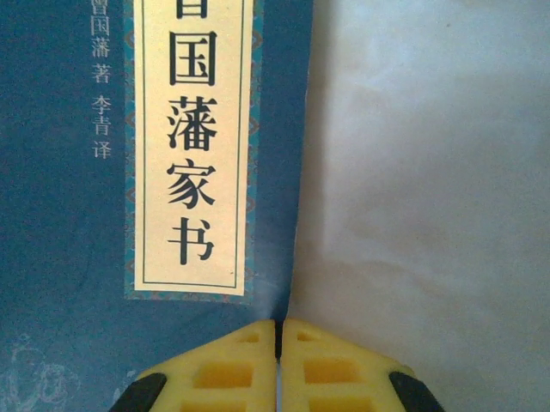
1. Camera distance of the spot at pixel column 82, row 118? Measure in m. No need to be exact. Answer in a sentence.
The distance between the lens and the spot at pixel column 82, row 118 is 0.09 m.
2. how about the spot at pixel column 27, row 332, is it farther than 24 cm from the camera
no
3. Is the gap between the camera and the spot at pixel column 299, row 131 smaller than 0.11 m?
yes
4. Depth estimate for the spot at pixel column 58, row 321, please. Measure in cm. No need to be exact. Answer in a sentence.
Along the camera's viewing axis, the spot at pixel column 58, row 321 is 10 cm out.
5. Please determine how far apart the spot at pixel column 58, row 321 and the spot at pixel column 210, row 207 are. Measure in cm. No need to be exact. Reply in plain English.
Straight-line distance, the spot at pixel column 58, row 321 to the spot at pixel column 210, row 207: 6 cm.
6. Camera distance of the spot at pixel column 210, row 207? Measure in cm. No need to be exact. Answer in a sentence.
The estimated depth of the spot at pixel column 210, row 207 from the camera is 9 cm.
